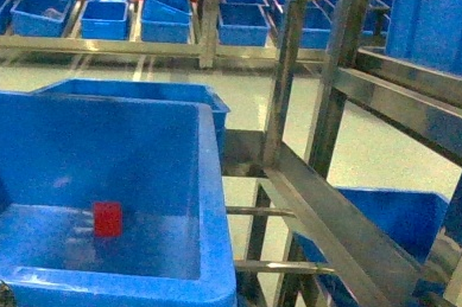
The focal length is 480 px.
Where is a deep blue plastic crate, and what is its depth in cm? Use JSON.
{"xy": [455, 20], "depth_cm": 81.2}
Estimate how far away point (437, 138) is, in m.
0.609
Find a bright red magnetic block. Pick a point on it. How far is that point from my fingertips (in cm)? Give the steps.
Where the fingertips would meet: pixel (214, 303), depth ≈ 10.1 cm
Bright red magnetic block: pixel (107, 212), depth ≈ 62.6 cm
Forward = object depth - fingertip depth = 62.6 - 10.1 = 52.5 cm
Right of the fingertips ≈ -9.3 cm
Down from the fingertips ≈ -0.1 cm
Straight-line distance = sqrt(forward^2 + right^2 + down^2) = sqrt(52.5^2 + (-9.3)^2 + (-0.1)^2) = 53.3 cm
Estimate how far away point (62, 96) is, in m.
0.667
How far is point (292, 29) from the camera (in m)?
0.972
